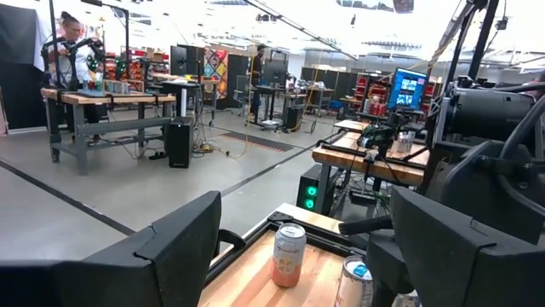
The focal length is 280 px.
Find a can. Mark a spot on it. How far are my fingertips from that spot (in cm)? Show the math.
Where the fingertips would meet: pixel (299, 204), depth ≈ 11.0 cm
Can: pixel (290, 240), depth ≈ 55.8 cm
Ahead = object depth - fingertip depth = 55.8 - 11.0 = 44.8 cm
Right of the fingertips ≈ 2.3 cm
Down from the fingertips ≈ 15.1 cm
Straight-line distance = √(ahead² + right² + down²) = √(44.8² + 2.3² + 15.1²) = 47.3 cm
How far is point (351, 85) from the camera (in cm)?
589.5
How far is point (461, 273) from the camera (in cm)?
6.8
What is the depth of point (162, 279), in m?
0.06
